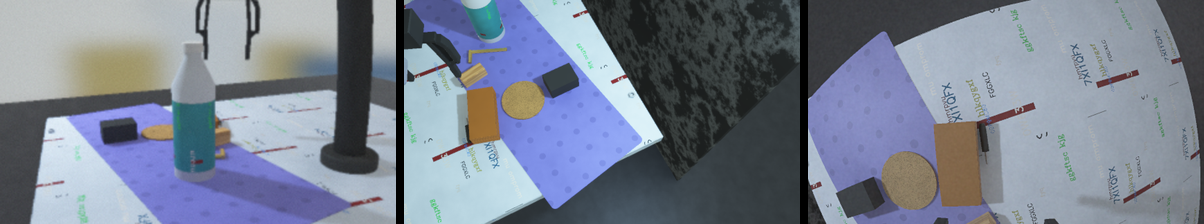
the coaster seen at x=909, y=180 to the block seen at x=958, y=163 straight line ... 9 centimeters
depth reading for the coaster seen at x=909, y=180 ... 27 centimeters
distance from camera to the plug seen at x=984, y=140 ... 28 centimeters
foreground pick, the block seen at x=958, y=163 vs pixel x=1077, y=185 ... the block seen at x=958, y=163
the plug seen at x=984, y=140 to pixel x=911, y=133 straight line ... 11 centimeters
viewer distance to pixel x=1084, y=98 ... 30 centimeters
